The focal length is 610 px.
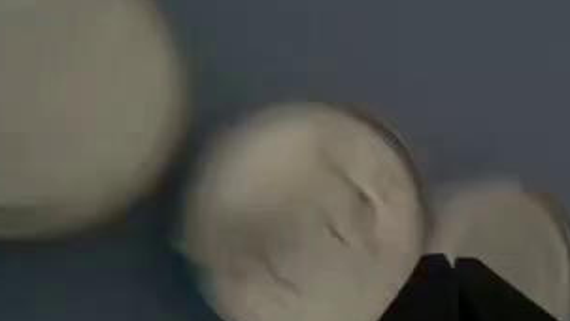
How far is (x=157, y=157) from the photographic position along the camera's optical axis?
0.198 m

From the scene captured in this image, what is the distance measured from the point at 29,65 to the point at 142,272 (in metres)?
0.075

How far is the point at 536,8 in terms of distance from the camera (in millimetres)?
298

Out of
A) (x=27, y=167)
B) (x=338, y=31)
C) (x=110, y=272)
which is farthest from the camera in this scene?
(x=338, y=31)

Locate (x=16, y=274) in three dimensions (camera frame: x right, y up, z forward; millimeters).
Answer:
(-80, -35, 203)

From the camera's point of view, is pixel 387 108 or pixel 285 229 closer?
pixel 285 229

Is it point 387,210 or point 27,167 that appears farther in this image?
point 387,210

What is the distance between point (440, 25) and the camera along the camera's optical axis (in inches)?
10.74

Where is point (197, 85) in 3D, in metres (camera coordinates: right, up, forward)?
(-0.030, 0.026, 0.229)

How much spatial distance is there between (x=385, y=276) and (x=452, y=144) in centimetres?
8.3

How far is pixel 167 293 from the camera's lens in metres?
0.219

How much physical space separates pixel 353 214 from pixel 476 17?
0.128m

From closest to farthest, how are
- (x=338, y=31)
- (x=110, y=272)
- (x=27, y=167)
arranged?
(x=27, y=167) < (x=110, y=272) < (x=338, y=31)

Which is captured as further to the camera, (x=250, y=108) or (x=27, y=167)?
(x=250, y=108)

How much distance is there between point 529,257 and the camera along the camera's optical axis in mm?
245

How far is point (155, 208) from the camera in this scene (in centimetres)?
22.0

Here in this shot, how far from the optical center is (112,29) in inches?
7.59

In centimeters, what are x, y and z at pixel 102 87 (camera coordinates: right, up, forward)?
(-5.1, 2.1, 19.0)

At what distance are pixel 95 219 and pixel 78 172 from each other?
3.1cm

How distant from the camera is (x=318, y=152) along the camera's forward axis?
210 millimetres

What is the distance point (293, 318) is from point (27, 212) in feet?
0.276

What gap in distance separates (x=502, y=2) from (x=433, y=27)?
0.155 ft

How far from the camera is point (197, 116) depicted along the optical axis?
228 millimetres
